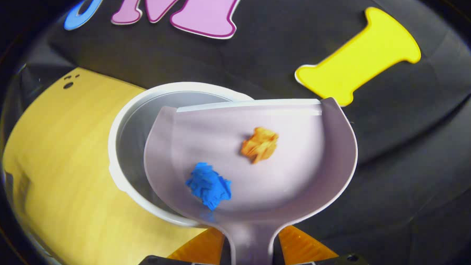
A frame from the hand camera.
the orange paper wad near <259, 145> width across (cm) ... 3.1
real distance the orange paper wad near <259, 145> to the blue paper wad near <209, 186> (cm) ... 7.0
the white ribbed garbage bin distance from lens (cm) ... 17.9
